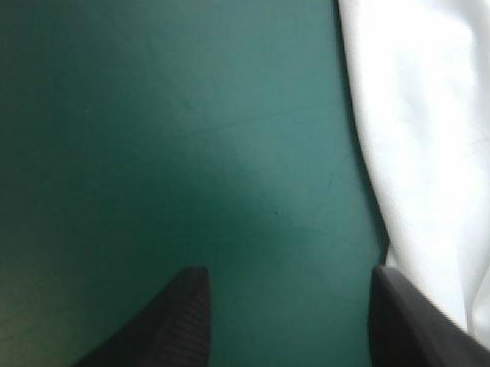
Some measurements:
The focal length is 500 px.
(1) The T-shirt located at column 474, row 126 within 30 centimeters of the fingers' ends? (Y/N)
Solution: Y
